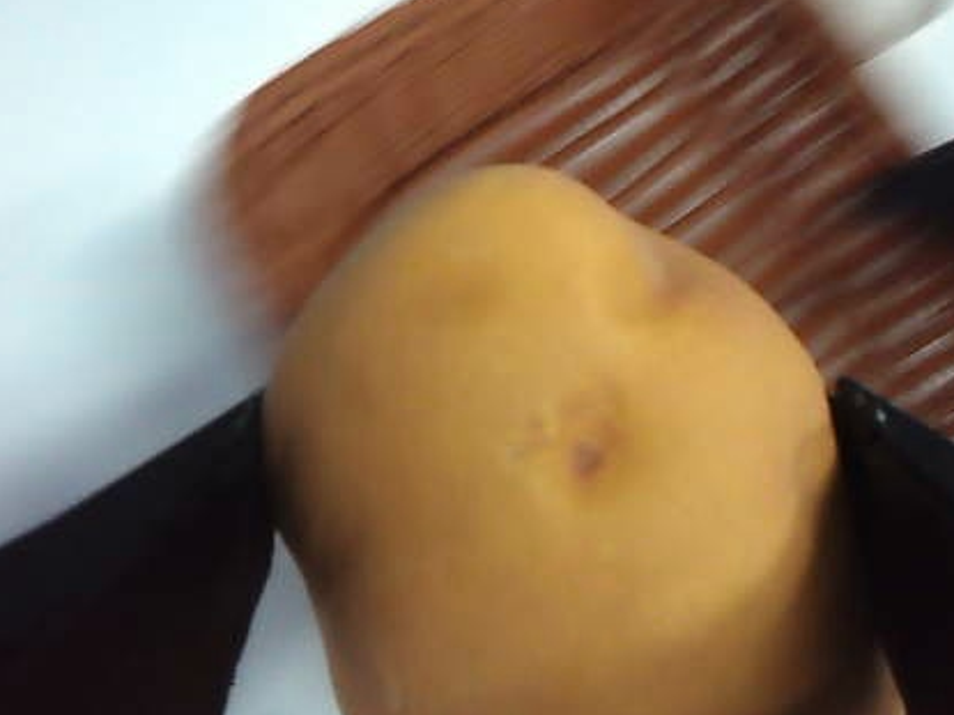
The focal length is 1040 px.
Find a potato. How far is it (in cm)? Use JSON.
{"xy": [550, 437], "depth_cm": 9.9}
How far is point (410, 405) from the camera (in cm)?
10.1
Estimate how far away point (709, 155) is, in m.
0.41
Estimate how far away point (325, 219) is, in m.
0.37
